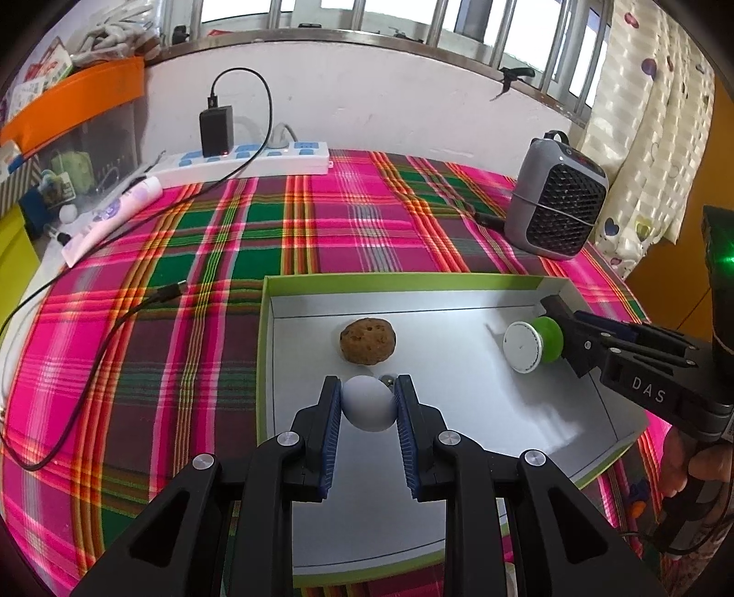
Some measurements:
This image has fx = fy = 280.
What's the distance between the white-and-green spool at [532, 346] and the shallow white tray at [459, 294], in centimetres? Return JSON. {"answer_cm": 6.1}
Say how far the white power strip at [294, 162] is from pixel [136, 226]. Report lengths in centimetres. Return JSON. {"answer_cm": 20.1}
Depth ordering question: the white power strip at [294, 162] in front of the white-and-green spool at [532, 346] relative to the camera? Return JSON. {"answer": false}
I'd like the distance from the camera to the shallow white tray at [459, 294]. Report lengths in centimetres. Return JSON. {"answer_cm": 18.5}
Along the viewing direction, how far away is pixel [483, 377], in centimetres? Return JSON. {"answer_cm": 16.4}
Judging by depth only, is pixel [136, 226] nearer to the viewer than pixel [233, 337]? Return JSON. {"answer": false}
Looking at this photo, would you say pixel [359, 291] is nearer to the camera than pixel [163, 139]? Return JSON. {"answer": true}
